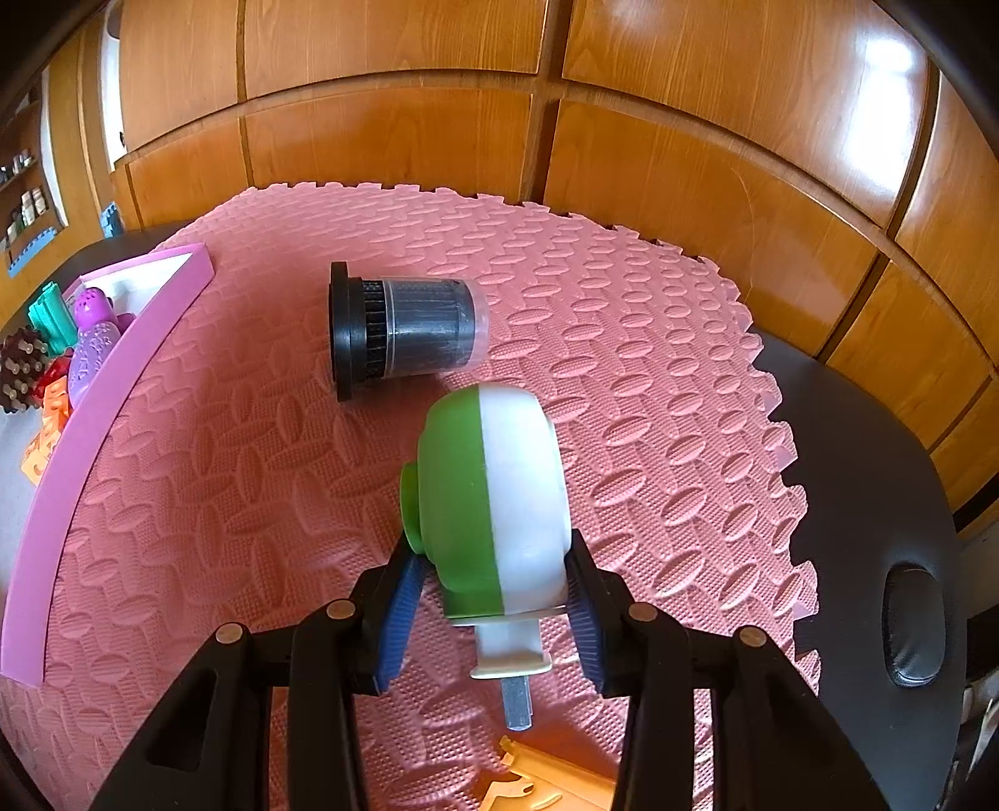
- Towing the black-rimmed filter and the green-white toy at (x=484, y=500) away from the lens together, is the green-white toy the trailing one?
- Yes.
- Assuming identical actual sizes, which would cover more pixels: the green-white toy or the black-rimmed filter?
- The green-white toy.
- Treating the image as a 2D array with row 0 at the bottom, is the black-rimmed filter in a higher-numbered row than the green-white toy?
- Yes.
